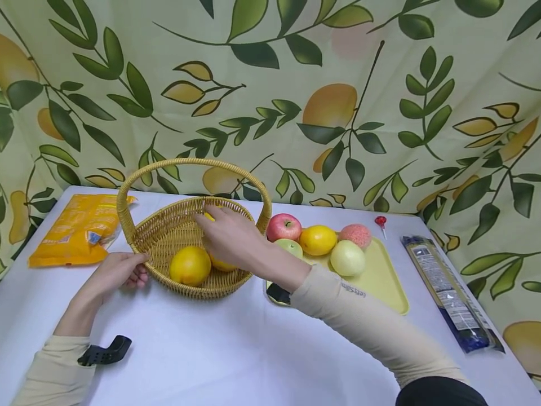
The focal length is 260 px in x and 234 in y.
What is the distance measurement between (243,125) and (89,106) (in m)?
0.321

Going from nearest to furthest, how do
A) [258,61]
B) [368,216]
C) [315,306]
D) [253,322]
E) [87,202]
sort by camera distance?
[315,306]
[258,61]
[253,322]
[87,202]
[368,216]

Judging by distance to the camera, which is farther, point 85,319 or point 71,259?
point 71,259

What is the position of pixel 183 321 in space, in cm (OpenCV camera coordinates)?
(-16.1, 24.3, 46.6)

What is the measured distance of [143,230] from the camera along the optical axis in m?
0.520

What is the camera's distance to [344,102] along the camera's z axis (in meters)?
0.517

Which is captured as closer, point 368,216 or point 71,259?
point 71,259

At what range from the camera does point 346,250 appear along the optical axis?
0.589m

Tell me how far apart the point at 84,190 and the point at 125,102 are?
289 mm

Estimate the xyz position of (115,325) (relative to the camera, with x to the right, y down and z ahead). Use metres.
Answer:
(-0.273, 0.241, 0.431)

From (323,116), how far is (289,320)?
452mm

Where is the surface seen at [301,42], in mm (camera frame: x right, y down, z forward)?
(49, -289, 434)

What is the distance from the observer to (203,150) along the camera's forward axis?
58.5 cm

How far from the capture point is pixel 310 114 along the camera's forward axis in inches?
21.51

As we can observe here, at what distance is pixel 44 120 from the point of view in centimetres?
50.7

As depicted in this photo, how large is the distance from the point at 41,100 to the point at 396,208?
0.915 m

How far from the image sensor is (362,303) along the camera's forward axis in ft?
1.091

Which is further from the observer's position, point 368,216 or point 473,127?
point 368,216

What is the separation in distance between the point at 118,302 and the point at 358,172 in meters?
0.633

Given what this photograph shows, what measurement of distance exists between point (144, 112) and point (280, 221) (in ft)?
1.272

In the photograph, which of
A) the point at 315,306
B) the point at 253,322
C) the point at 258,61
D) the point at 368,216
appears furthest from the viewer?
the point at 368,216

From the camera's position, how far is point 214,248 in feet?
1.197

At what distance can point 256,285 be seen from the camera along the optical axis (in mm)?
542
